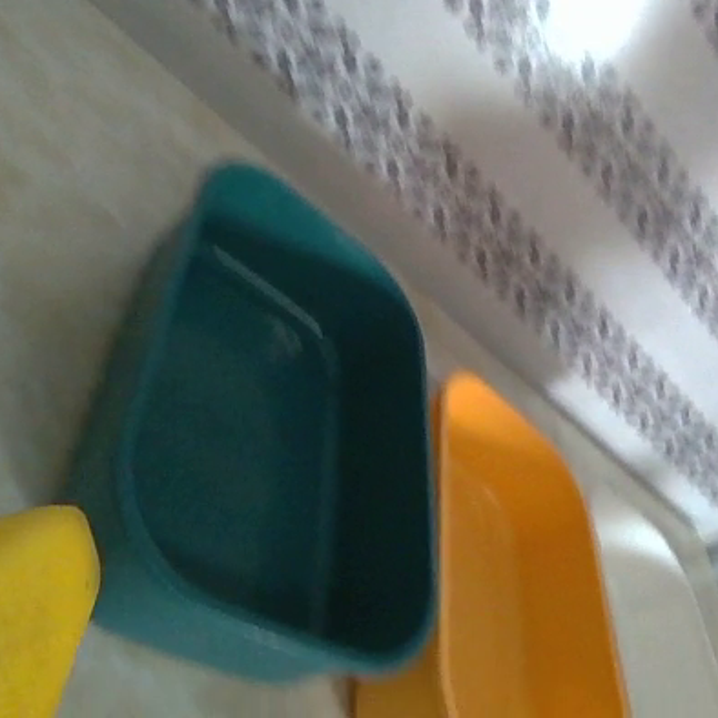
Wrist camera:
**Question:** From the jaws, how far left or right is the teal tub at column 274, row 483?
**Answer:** Something like 8.9 centimeters to the left.

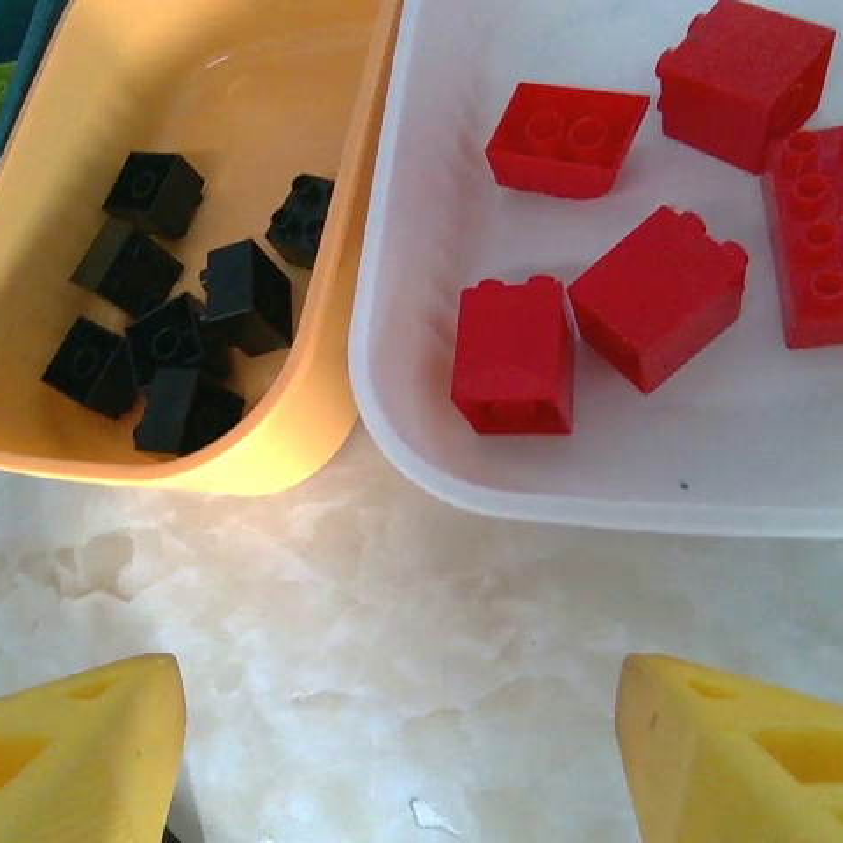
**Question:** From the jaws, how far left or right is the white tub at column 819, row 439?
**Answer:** Something like 12.1 centimeters to the right.

